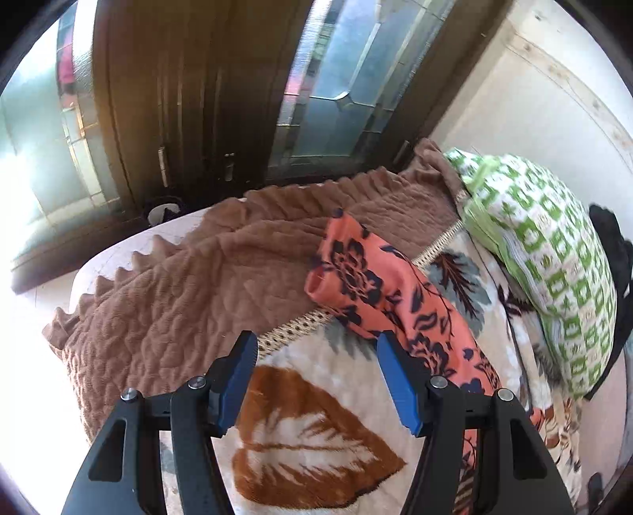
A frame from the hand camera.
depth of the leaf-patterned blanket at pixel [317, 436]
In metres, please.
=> about 0.143 metres
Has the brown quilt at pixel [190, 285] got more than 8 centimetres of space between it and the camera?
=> yes
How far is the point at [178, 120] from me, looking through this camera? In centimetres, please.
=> about 36.8 centimetres
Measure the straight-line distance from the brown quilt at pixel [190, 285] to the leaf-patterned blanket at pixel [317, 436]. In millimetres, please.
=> about 143 millimetres
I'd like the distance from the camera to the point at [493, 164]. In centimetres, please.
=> about 28.6 centimetres
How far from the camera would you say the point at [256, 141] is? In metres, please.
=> about 0.532 metres
